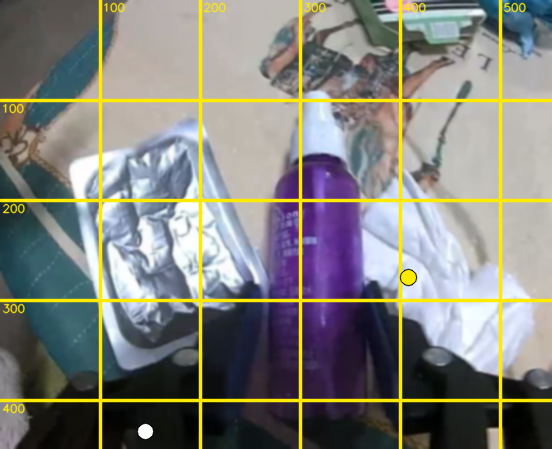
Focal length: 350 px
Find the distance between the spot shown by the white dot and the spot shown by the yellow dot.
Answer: Around 102 mm.
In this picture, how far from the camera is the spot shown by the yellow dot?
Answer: Around 122 mm.
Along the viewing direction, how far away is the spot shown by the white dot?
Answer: Around 56 mm.
